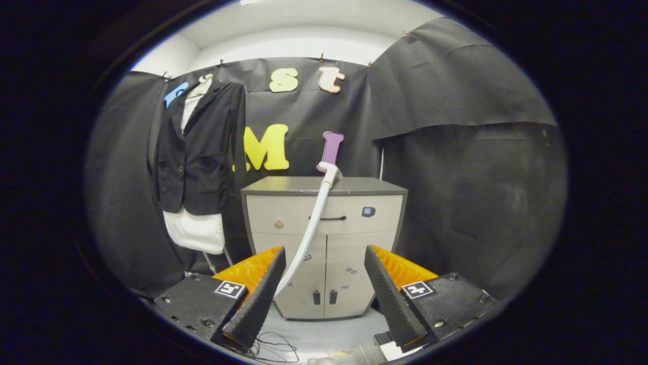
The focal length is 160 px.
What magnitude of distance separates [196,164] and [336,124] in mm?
825

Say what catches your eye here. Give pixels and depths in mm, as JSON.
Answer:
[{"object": "dark jacket", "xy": [200, 152], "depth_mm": 424}, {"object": "grey cabinet", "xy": [324, 244], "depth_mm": 501}, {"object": "white hose", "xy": [311, 228], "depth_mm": 406}, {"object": "white shirt", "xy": [195, 230], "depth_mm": 419}]

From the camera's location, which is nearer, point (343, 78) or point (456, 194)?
point (456, 194)

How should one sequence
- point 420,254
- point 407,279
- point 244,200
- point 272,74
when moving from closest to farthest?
point 407,279, point 244,200, point 420,254, point 272,74

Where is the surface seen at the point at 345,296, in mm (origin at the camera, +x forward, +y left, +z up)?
(574, -75, -587)

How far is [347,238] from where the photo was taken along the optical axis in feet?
1.650

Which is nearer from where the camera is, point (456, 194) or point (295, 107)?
point (456, 194)

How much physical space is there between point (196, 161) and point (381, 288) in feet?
2.054

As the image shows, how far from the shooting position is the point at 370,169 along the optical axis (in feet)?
3.381

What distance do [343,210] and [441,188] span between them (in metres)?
0.424

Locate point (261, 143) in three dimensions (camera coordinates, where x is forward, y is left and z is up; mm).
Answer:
(902, 404, 284)

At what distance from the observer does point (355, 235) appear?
19.83 inches

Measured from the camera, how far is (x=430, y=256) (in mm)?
570

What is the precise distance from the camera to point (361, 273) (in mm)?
546

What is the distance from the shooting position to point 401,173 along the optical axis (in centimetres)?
81.9

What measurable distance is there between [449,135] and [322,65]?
1006 mm

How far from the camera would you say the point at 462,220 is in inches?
17.21

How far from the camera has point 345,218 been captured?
479mm
